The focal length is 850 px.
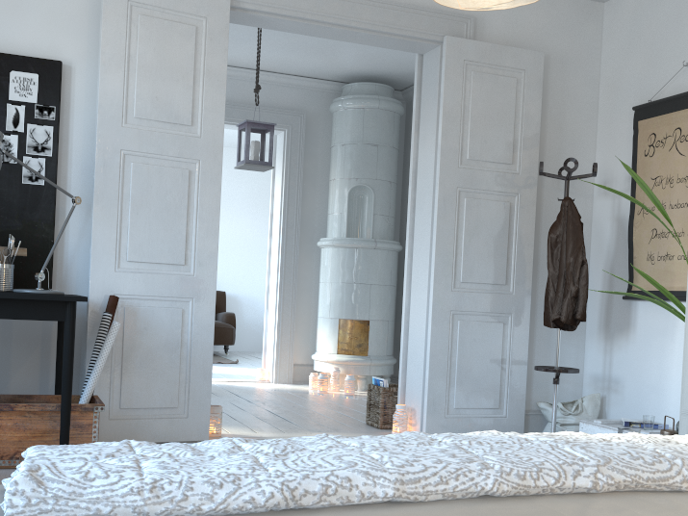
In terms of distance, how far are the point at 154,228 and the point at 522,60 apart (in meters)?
2.44

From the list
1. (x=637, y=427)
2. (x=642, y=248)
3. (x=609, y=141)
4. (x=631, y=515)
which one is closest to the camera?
(x=631, y=515)

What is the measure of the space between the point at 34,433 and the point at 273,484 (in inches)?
118

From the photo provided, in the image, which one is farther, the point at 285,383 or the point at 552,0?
the point at 285,383

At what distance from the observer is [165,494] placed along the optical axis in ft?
2.99

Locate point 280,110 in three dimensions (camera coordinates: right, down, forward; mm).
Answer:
(-580, -1339, 7842)

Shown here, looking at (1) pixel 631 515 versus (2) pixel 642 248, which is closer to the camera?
(1) pixel 631 515

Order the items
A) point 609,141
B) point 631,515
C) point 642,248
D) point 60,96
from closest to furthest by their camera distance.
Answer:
1. point 631,515
2. point 60,96
3. point 642,248
4. point 609,141

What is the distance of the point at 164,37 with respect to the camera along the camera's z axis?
4.36 meters

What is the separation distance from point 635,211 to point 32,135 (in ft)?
11.0

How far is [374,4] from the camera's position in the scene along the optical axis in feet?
16.1

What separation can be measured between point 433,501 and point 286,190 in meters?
6.90

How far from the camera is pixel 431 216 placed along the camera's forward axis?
5046 millimetres

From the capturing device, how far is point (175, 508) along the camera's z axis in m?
0.91

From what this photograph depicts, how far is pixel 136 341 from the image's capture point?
425 centimetres

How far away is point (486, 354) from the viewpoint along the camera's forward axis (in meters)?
5.06

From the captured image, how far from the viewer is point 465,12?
516 centimetres

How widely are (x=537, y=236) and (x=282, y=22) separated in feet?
6.53

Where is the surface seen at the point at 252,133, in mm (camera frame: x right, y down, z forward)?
(-645, -875, 6059)

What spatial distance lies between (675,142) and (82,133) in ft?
10.4

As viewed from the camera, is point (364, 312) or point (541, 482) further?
point (364, 312)

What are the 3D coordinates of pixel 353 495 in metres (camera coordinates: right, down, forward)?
(0.01, 0.28, 0.98)

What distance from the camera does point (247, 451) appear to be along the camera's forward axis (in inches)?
42.2
